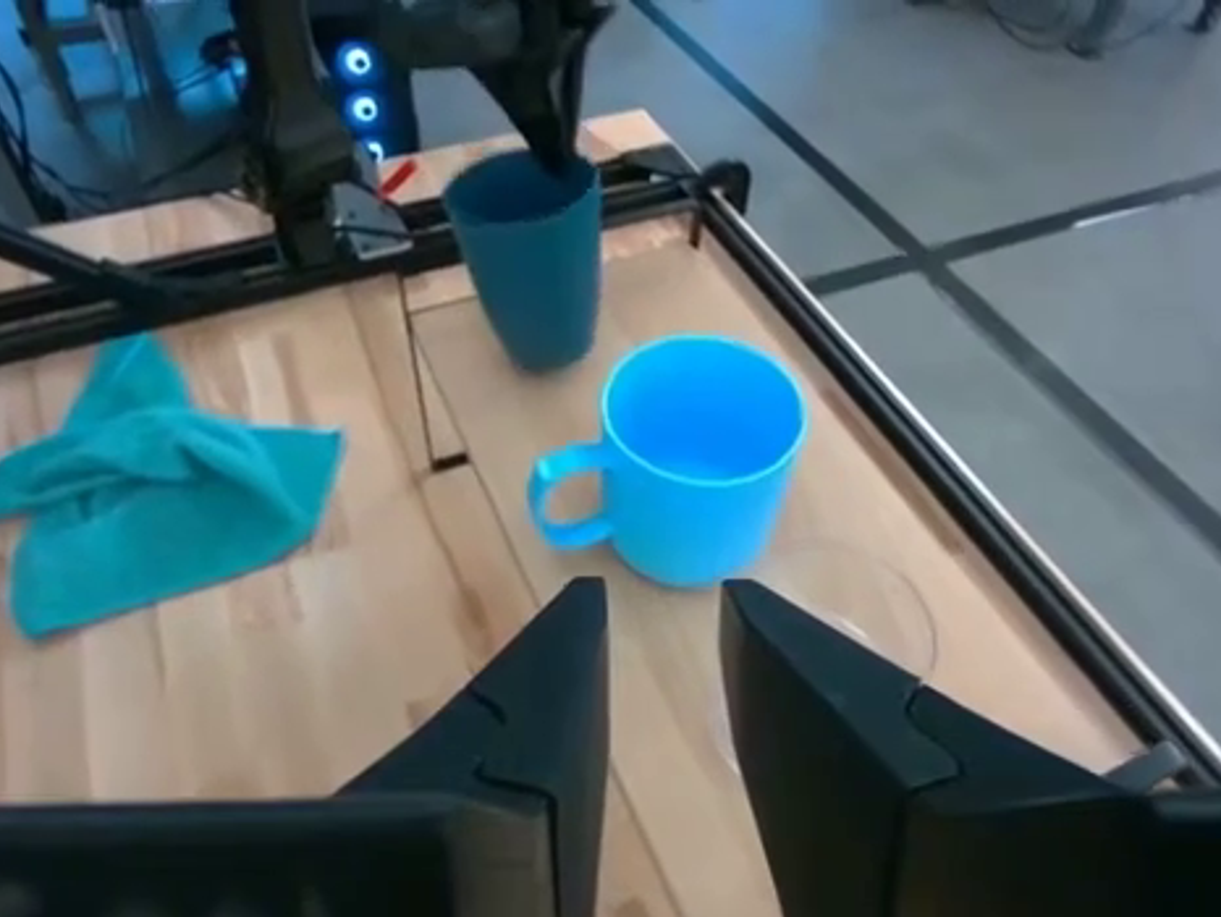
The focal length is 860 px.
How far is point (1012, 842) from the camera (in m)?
0.05
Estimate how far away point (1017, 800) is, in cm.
5.9
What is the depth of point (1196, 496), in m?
1.75
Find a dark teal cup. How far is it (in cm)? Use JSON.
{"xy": [530, 250], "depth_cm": 42.1}
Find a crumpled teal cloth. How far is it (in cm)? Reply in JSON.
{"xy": [137, 486], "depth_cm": 60.9}
